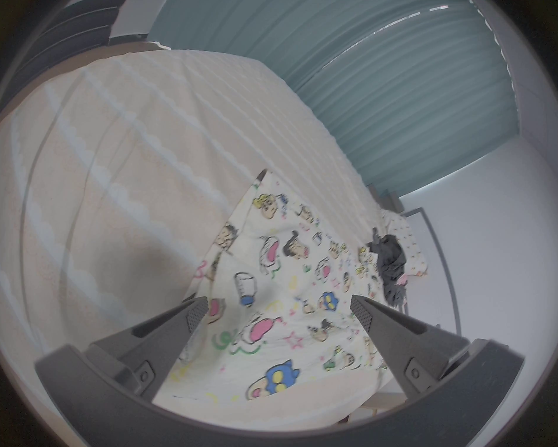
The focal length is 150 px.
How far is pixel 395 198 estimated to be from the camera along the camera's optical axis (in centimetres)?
157.2

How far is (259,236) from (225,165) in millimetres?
114

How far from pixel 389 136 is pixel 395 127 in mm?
113

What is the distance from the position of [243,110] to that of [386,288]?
833 millimetres

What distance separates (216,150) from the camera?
206 mm

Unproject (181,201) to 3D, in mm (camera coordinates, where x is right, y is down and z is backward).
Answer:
(-104, -23, -145)

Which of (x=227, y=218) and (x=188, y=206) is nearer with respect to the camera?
(x=188, y=206)

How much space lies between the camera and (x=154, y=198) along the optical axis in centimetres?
12.4

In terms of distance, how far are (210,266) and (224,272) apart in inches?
0.58

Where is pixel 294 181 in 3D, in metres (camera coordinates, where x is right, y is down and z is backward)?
(0.035, -0.093, -0.333)

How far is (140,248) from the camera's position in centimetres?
10.0

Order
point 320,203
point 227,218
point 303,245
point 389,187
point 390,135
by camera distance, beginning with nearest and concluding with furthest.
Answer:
point 227,218
point 303,245
point 320,203
point 390,135
point 389,187

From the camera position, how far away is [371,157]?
4.384 ft

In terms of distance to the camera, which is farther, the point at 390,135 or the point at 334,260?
the point at 390,135

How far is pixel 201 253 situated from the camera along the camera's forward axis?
14.1cm

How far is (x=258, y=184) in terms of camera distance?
243 millimetres

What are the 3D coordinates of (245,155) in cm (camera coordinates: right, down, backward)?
(-5.8, -11.7, -24.8)

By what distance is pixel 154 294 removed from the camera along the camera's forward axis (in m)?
0.095

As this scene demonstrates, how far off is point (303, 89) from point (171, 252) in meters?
1.459

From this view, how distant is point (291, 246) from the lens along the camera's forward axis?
9.32 inches

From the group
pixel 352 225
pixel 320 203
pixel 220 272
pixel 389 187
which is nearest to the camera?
pixel 220 272

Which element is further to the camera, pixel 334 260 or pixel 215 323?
pixel 334 260

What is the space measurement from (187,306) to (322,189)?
0.431 m
